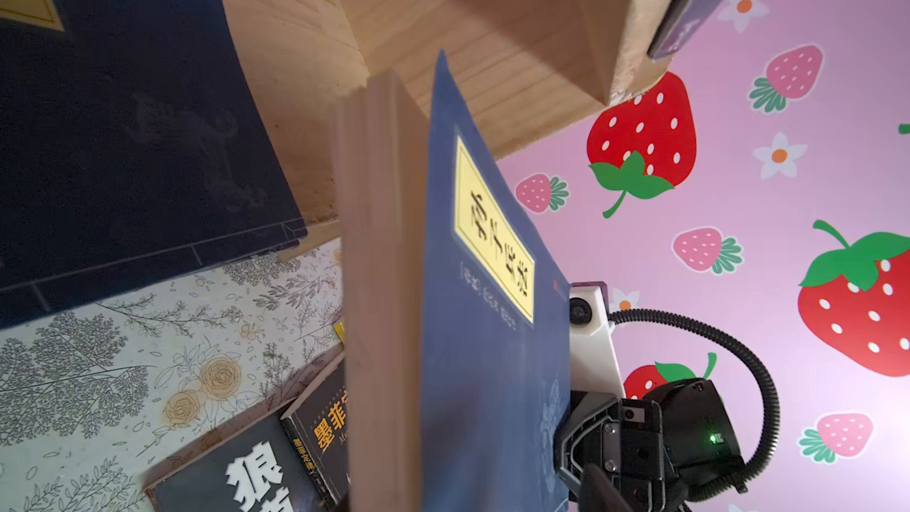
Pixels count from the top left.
> Would the right arm have the shorter reach to the navy book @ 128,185, if arms stood at the photo's left and right edges?
a) yes
b) no
b
> From which side should air be blown at the navy book to move it toward the photo's middle, left or right?
a) right
b) left
b
> With x growing to the right, is centre_x minus the cover @ 238,506's x less than zero?
a) no
b) yes
a
